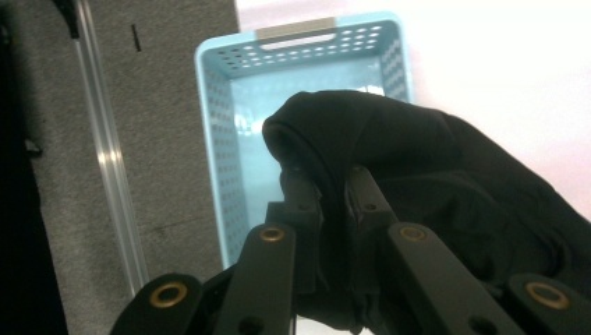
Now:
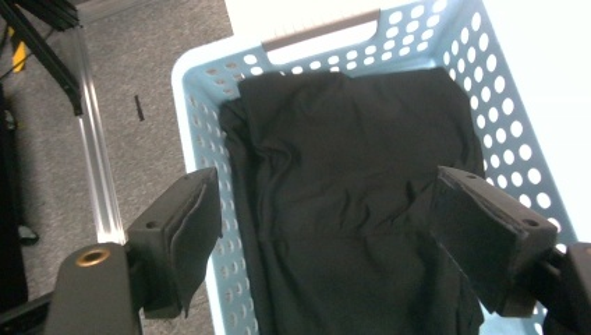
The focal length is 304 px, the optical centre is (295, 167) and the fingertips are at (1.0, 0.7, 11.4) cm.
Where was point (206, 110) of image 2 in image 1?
[217, 79]
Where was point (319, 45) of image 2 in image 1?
[296, 42]
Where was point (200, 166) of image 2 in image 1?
[210, 120]
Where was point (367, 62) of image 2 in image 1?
[330, 53]
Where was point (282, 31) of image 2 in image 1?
[271, 34]
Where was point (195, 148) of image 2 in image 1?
[208, 106]
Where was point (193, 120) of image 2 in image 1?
[207, 87]
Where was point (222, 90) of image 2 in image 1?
[227, 64]
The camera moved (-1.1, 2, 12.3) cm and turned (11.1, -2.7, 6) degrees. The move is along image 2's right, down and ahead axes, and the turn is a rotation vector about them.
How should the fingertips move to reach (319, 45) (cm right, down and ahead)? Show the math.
Match in image 1: (296, 42)
Lens distortion: small
Corrected for the turn = (296, 42) rotated by (-11.1, 2.7, -6) degrees = (301, 106)
Parallax in y = 106 - 45 = 61 px
Pixels from centre = 106 - 167 = -61 px
Depth = (focal length · move down - pixels from centre · move ahead) / parallax = (304 · 2 - (-61) · 12.3) / 61 = (608 - (-750.3)) / 61 = 1358.3 / 61 = 22.3 cm
Right of the camera = (x - centre x) · depth / focal length = (319 - 295) · 22.3 / 304 = 1.8 cm
Down from the camera = (y - centre y) · depth / focal length = (45 - 167) · 22.3 / 304 = -8.9 cm
From the fingertips = (right, down, depth) - fingertips = (1.8, -8.9, 22.3) - (1.0, 0.7, 11.4) = (0.8, -9.6, 10.9) cm
If I closed now, would that point be between the fingertips? no
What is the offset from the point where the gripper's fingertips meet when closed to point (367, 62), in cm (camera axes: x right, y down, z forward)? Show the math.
Match in image 1: (330, 53)
Lens distortion: small
Corrected for the turn = (330, 53) rotated by (-11.1, 2.7, -6) degrees = (334, 112)
Parallax in y = 112 - 62 = 50 px
Pixels from centre = 112 - 167 = -55 px
Depth = (focal length · move down - pixels from centre · move ahead) / parallax = (304 · 2 - (-55) · 12.3) / 50 = (608 - (-676.5)) / 50 = 1284.5 / 50 = 25.7 cm
Right of the camera = (x - centre x) · depth / focal length = (367 - 295) · 25.7 / 304 = 6.1 cm
Down from the camera = (y - centre y) · depth / focal length = (62 - 167) · 25.7 / 304 = -8.9 cm
From the fingertips = (right, down, depth) - fingertips = (6.1, -8.9, 25.7) - (1.0, 0.7, 11.4) = (5.1, -9.6, 14.3) cm
If I closed now, would that point be between the fingertips? no
